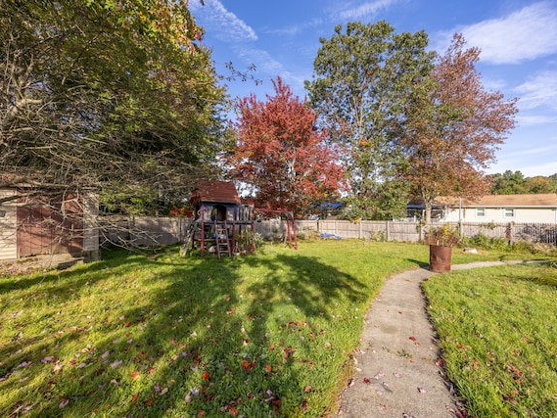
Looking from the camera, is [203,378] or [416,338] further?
[416,338]

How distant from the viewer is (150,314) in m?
4.51

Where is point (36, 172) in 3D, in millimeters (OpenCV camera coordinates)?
(-4316, -648, 4584)

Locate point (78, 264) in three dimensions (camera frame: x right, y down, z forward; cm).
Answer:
(-646, 181, 827)

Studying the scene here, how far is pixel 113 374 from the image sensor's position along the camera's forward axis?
9.53ft

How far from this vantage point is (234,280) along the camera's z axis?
658 cm

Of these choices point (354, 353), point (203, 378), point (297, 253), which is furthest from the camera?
point (297, 253)

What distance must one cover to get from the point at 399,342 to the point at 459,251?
38.3 feet

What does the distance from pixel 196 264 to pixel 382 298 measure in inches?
239

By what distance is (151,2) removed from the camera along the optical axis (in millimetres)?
4105

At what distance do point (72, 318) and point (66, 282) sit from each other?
2548 millimetres

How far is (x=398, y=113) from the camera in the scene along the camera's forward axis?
20155mm

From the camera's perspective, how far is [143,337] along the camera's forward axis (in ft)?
12.2

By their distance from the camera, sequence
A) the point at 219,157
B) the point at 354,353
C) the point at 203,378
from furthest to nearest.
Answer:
1. the point at 219,157
2. the point at 354,353
3. the point at 203,378

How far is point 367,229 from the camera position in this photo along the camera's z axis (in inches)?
728

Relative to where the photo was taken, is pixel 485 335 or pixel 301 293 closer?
pixel 485 335

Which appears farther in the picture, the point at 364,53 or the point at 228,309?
the point at 364,53

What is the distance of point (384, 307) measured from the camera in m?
4.96

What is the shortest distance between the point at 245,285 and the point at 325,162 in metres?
14.7

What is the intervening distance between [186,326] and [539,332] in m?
5.44

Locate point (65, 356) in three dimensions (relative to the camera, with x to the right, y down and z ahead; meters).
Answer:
(-2.73, 1.90, 3.27)

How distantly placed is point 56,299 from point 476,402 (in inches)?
279

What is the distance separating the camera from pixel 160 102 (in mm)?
6059
